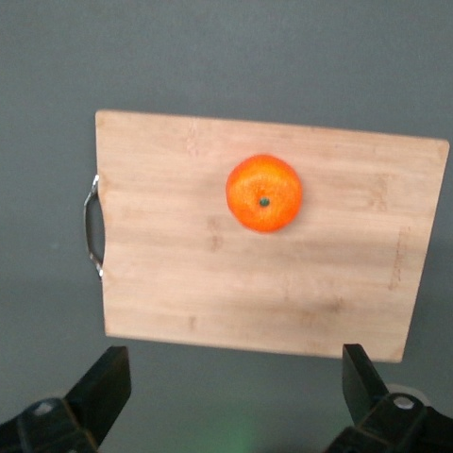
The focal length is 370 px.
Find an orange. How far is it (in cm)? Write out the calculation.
Location: (262, 184)
Edge pixels: (236, 166), (291, 220)
Size in the image = sqrt((291 - 236)^2 + (220 - 166)^2) = 77 px
Physical size ≈ 6.5 cm
Depth = focal length * physical size / size in the image = 370 * 6.5 / 77 = 31.2 cm
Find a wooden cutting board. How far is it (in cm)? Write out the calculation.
Location: (327, 282)
Edge pixels: (105, 223), (426, 250)
Size in the image = sqrt((426 - 105)^2 + (250 - 223)^2) = 322 px
Physical size ≈ 32.4 cm
Depth = focal length * physical size / size in the image = 370 * 32.4 / 322 = 37.2 cm
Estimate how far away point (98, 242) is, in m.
0.38
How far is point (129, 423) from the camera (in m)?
0.45
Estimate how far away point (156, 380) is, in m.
0.43
